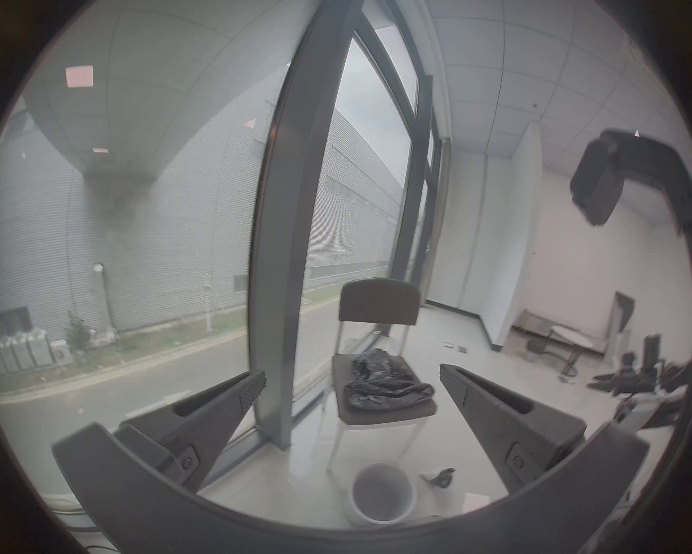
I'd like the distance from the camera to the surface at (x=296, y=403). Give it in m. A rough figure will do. The surface at (x=296, y=403) appears at a camera distance of 0.9 metres.
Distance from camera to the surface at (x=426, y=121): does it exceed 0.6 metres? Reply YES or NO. YES
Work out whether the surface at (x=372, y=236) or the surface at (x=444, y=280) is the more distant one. Of the two, the surface at (x=372, y=236) and the surface at (x=444, y=280), the farther is the surface at (x=444, y=280).
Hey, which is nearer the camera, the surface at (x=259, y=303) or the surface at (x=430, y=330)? Of the surface at (x=259, y=303) and the surface at (x=430, y=330), the shallower in depth is the surface at (x=259, y=303).
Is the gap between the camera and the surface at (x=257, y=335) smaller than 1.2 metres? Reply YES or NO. YES
